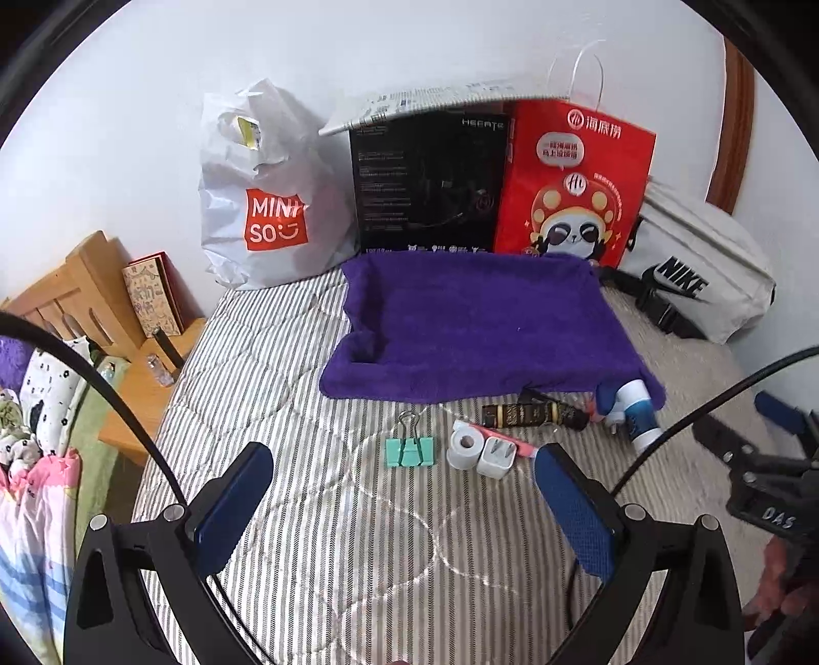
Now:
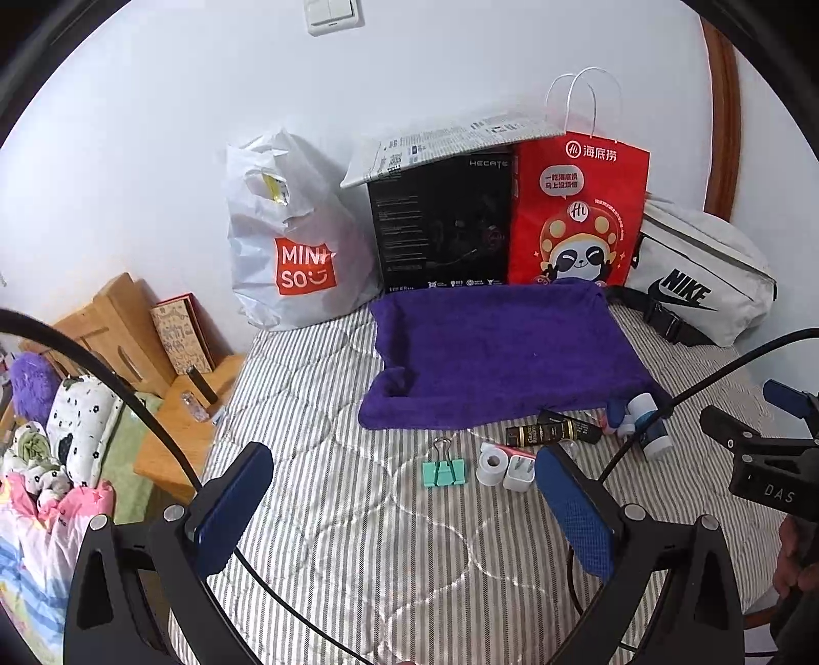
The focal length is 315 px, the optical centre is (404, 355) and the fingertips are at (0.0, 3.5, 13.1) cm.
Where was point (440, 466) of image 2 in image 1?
[406, 444]
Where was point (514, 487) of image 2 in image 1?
[488, 473]
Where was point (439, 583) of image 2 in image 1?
[400, 577]
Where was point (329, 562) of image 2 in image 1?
[279, 547]
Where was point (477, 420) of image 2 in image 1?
[452, 395]
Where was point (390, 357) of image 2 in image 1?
[359, 320]
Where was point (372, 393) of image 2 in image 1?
[336, 358]
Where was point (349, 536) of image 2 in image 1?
[301, 517]
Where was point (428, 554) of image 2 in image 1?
[388, 543]
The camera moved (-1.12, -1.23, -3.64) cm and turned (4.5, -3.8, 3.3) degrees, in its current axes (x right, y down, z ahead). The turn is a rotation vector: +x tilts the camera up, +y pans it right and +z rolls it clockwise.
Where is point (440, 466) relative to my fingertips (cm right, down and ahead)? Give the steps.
Match in image 1: (406, 444)
Lens distortion: small
Without the rotation = (406, 444) rotated by (-4.5, 3.8, -3.3) degrees = (433, 471)
Shift in x = 433 − 440 = -7 px, too small to triangulate
Depth ≈ 29.3 cm
Right of the camera ≈ 3.5 cm
Down from the camera ≈ 10.9 cm
From the fingertips = (right, down, depth) − fingertips = (3.5, 10.9, 29.3) − (0.0, 3.5, 13.1) = (3.5, 7.4, 16.2) cm
If I closed now, would that point be between the fingertips? no
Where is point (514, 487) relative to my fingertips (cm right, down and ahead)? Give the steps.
Match in image 1: (488, 473)
Lens distortion: too large to triangulate
Depth ≈ 27.4 cm
Right of the camera ≈ 10.7 cm
Down from the camera ≈ 12.9 cm
From the fingertips = (right, down, depth) − fingertips = (10.7, 12.9, 27.4) − (0.0, 3.5, 13.1) = (10.7, 9.4, 14.3) cm
If I closed now, would that point be between the fingertips? no
